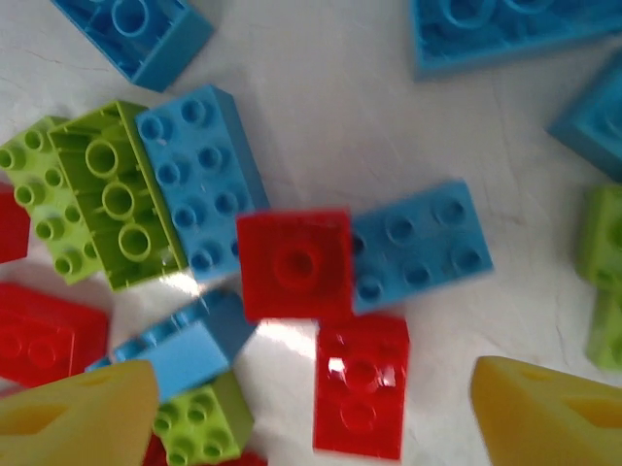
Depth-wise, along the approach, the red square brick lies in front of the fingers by 0.029 m.
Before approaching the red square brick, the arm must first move 0.005 m to the left and 0.014 m up.
